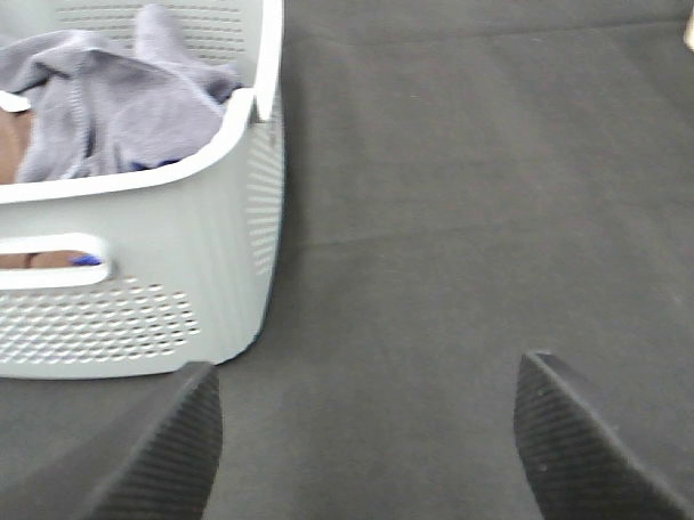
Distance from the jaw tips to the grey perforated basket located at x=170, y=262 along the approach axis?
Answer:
around 6.9 inches
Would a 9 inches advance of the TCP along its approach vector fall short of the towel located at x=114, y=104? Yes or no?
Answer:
yes
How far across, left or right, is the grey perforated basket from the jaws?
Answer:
left 3.9 inches
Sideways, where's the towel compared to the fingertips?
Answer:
left 7.3 inches
